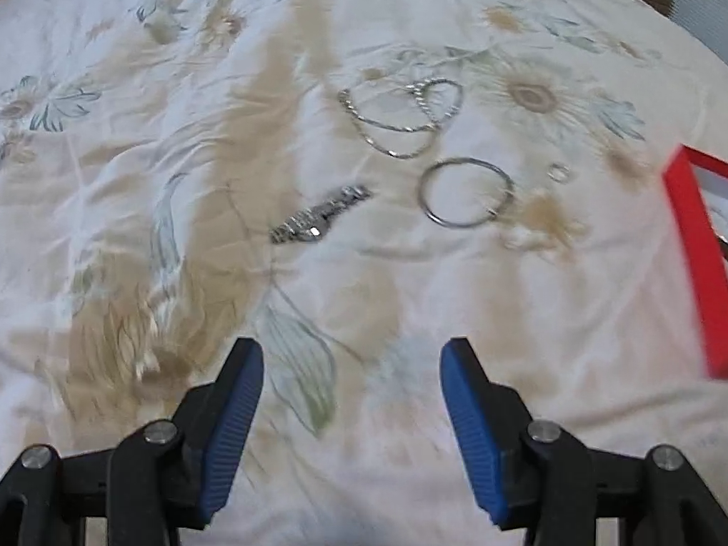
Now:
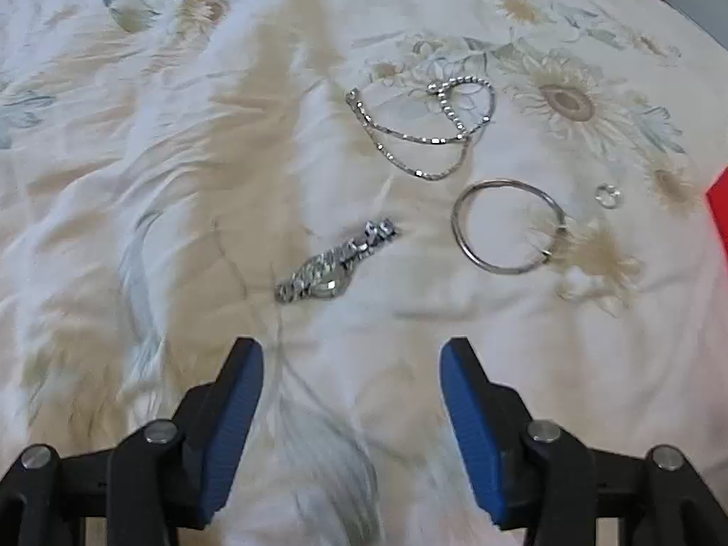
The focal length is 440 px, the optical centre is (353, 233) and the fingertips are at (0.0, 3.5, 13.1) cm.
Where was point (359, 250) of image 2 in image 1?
[337, 207]
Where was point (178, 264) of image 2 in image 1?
[197, 207]
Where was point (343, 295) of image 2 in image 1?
[323, 239]
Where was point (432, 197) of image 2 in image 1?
[401, 170]
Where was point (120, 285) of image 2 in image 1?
[152, 226]
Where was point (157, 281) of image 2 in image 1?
[181, 219]
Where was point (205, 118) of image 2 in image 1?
[222, 109]
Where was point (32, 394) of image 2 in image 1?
[77, 298]
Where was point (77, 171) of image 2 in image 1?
[121, 147]
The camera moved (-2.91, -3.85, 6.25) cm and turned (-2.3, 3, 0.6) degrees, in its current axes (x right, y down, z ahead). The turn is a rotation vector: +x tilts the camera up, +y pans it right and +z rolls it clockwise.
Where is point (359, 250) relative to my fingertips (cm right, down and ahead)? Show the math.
Match in image 1: (337, 207)
Lens distortion: small
Without the rotation = (337, 207) rotated by (2.3, -3, -0.6) degrees = (313, 189)
Disparity in y = 189 - 250 = -61 px
Pixels from centre = 189 - 233 = -44 px
Depth = (focal length * move down - pixels from centre * move ahead) / disparity = (440 * (-3.85) - (-44) * 6.25) / (-61) = (-1694 - (-275)) / (-61) = -1419 / (-61) = 23.3 cm
Right of the camera = (x - centre x) * depth / focal length = (359 - 353) * 23.3 / 440 = 0.3 cm
Down from the camera = (y - centre y) * depth / focal length = (250 - 233) * 23.3 / 440 = 0.9 cm
From the fingertips = (right, down, depth) - fingertips = (0.3, 0.9, 23.3) - (0.0, 3.5, 13.1) = (0.3, -2.6, 10.2) cm
Between the fingers? no
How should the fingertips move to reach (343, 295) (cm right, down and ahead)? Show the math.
Match in image 1: (323, 239)
Lens distortion: small
Without the rotation = (323, 239) rotated by (2.3, -3, -0.6) degrees = (300, 222)
Disparity in y = 222 - 295 = -73 px
Pixels from centre = 222 - 233 = -11 px
Depth = (focal length * move down - pixels from centre * move ahead) / disparity = (440 * (-3.85) - (-11) * 6.25) / (-73) = (-1694 - (-68.75)) / (-73) = -1625.25 / (-73) = 22.3 cm
Right of the camera = (x - centre x) * depth / focal length = (343 - 353) * 22.3 / 440 = -0.5 cm
Down from the camera = (y - centre y) * depth / focal length = (295 - 233) * 22.3 / 440 = 3.1 cm
From the fingertips = (right, down, depth) - fingertips = (-0.5, 3.1, 22.3) - (0.0, 3.5, 13.1) = (-0.5, -0.4, 9.2) cm
Between the fingers? no
